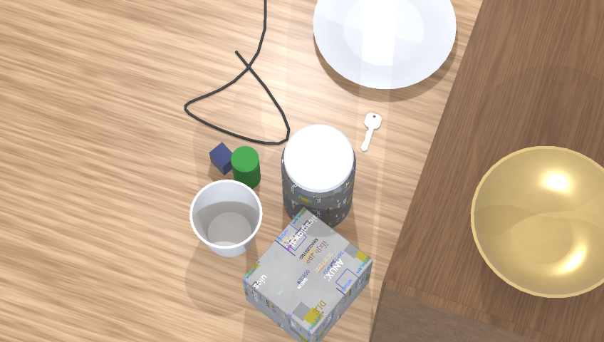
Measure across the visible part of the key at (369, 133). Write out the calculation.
Physical size ≈ 4.9 cm
Endpoints: (365, 150), (374, 114)
Size in pixels = √((374 - 365)² + (150 - 114)²) = 37 px
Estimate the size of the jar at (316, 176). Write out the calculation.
Physical size ≈ 10.8 cm
Endpoints: (313, 213), (322, 124)
Size in pixels = √((322 - 313)² + (213 - 124)²) = 89 px
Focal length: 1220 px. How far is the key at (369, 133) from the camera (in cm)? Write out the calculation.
Depth = focal length · physical size / size in pixels = 1220 · 4.9 / 37 = 161.6 cm
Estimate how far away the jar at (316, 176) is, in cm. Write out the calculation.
Depth = focal length · physical size / size in pixels = 1220 · 10.8 / 89 = 148.0 cm
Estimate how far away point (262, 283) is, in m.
1.365
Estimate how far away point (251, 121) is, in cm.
154.0
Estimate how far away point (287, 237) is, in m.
1.384
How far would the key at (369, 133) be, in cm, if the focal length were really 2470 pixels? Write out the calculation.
Depth = focal length · physical size / size in pixels = 2470 · 4.9 / 37 = 327.1 cm
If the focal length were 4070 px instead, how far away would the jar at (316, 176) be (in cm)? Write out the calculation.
Depth = focal length · physical size / size in pixels = 4070 · 10.8 / 89 = 493.9 cm
